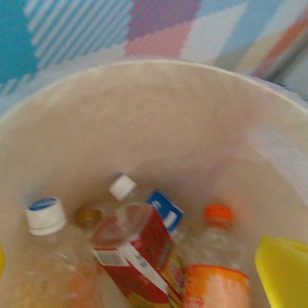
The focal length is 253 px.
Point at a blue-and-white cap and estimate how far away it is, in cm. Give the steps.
Location: (46, 214)
Edge pixels: (27, 221), (63, 211)
Span in pixels = √((63 - 27)² + (221 - 211)²) = 37 px
Physical span ≈ 3.0 cm
Depth = focal length × physical span / span in pixels = 253 × 3.0 / 37 = 20.5 cm
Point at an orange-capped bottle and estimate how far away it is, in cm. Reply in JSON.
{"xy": [218, 256], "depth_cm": 24.7}
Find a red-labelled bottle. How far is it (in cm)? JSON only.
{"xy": [134, 247], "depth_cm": 22.0}
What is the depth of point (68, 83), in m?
0.151
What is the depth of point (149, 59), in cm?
16.6
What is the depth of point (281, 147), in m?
0.195
